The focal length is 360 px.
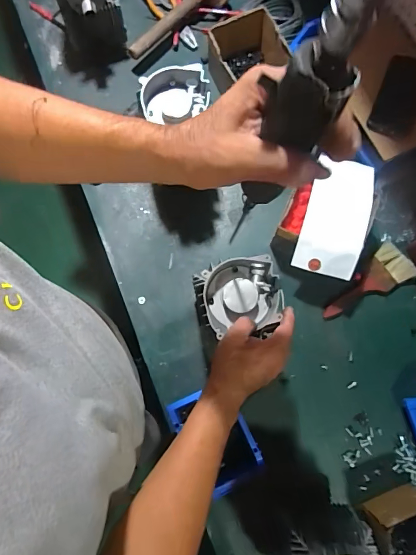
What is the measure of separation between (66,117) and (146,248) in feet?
1.52

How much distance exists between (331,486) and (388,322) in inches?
12.78

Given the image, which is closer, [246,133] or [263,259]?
[246,133]

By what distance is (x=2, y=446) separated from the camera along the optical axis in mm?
186

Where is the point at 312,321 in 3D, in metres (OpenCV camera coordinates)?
(0.204, 0.087, 0.717)

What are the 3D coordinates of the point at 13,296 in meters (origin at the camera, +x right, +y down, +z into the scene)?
(-0.133, 0.013, 0.245)

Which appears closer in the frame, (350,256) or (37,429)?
(37,429)

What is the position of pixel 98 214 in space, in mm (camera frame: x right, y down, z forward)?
(-232, -134, 767)

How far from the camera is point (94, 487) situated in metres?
0.24

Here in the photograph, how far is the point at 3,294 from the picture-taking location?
23.8 cm

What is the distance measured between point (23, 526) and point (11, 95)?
30.4 cm

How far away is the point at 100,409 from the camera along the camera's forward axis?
296mm

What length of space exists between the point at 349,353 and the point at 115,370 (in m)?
0.51

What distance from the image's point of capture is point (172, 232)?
761 millimetres

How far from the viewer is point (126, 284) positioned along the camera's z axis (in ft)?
2.41

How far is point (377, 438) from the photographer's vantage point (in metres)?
0.68

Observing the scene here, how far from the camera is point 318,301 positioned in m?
0.73

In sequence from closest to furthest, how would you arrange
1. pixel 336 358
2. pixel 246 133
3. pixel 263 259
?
pixel 246 133, pixel 263 259, pixel 336 358

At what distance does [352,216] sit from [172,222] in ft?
1.14

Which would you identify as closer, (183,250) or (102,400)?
(102,400)

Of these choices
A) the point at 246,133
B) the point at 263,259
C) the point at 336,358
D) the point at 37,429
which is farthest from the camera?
the point at 336,358

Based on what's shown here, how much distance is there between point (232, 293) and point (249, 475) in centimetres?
34.1

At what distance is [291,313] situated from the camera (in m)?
0.52
